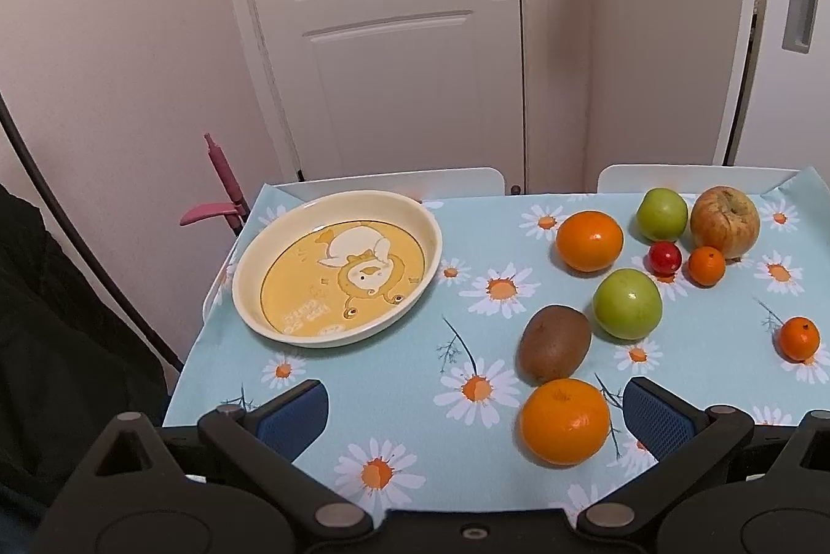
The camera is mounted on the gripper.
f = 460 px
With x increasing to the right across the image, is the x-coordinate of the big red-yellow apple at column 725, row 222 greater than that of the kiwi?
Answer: yes
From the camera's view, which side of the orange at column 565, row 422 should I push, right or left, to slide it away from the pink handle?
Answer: left
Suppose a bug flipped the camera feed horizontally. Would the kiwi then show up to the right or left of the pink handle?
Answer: left
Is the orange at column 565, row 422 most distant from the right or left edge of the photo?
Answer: left
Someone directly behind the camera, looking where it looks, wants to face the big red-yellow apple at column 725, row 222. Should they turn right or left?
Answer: right
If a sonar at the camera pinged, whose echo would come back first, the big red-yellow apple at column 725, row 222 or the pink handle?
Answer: the big red-yellow apple
